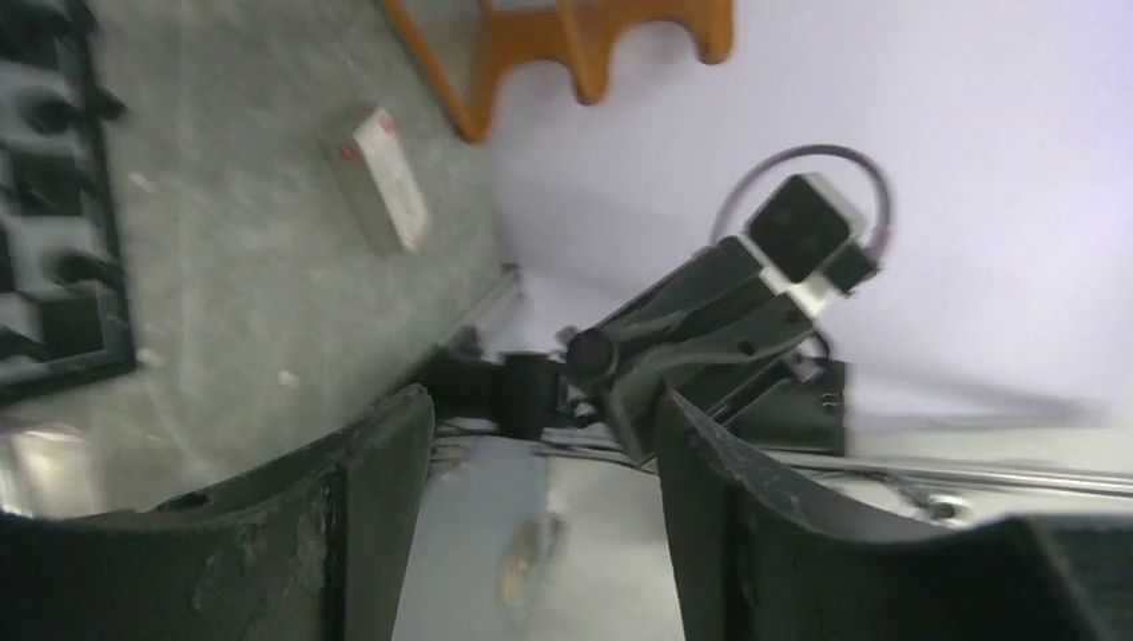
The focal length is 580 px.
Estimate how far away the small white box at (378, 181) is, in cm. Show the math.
True span ≈ 6.3 cm
Edge pixels: (344, 199), (410, 165)
Span in the image = √((410 − 344)² + (199 − 165)²) = 74 px
Depth = focal length × true span ÷ span in the image = 580 × 6.3 ÷ 74 = 49.4 cm
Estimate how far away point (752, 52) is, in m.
0.673
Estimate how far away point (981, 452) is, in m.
0.773
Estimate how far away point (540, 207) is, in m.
0.821
